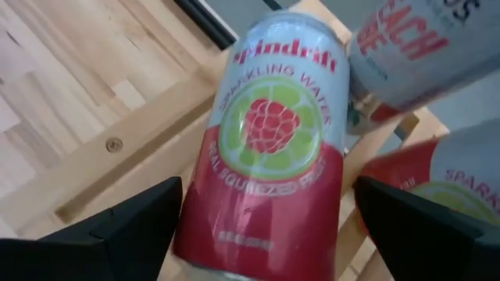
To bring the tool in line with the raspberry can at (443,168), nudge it right.
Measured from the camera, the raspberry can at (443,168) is 112 mm away.
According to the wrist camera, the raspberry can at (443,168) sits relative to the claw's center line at 5 mm up.
